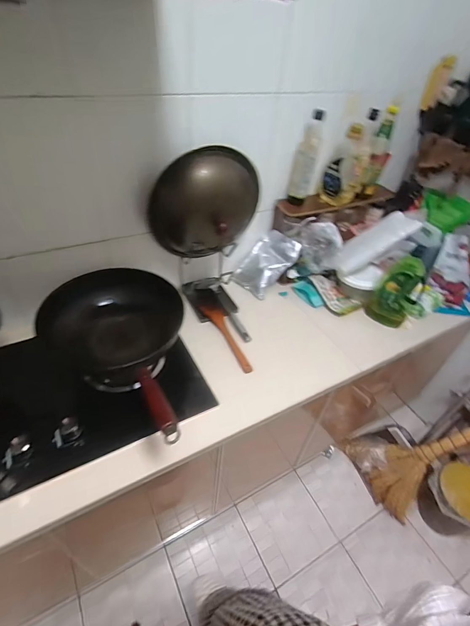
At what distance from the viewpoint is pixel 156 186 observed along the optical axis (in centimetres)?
82.8

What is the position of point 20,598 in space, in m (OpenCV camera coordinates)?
(-0.731, 0.973, 1.118)

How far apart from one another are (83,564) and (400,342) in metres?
1.37

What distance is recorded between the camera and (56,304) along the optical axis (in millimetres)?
776

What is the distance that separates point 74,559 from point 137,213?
4.079 feet

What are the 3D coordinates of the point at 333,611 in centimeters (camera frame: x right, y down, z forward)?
(34.8, 105.1, 115.8)

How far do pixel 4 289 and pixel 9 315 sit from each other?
2.76 inches

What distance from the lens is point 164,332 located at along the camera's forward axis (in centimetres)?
85.3

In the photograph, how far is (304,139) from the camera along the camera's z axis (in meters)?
0.99

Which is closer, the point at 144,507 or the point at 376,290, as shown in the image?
the point at 376,290

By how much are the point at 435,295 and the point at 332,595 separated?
3.747 ft

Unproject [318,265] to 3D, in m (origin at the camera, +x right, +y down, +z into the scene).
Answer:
(0.285, -0.162, 1.126)

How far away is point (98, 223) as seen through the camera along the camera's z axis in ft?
2.95

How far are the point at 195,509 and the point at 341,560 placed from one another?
0.60m

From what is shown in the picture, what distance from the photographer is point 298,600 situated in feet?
3.86

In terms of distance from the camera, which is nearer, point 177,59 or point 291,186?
point 177,59

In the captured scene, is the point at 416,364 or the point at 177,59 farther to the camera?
the point at 416,364

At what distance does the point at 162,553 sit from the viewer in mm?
1235

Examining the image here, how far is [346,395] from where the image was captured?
1621 mm

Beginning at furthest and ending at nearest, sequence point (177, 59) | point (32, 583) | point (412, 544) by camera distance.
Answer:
point (412, 544) → point (32, 583) → point (177, 59)

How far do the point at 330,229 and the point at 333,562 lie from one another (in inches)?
49.52

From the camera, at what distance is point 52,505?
2.544 feet

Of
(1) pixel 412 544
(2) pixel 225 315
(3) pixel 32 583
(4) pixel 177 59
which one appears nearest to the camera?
(4) pixel 177 59
